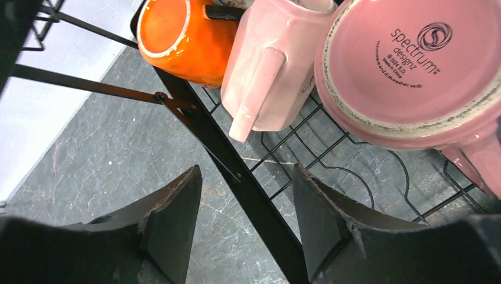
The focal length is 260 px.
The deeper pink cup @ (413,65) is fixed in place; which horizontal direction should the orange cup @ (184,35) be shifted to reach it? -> right
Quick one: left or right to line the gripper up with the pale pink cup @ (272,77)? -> right
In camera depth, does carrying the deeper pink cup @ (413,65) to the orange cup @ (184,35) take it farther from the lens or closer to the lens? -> farther
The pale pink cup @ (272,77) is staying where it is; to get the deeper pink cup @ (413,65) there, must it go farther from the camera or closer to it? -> farther
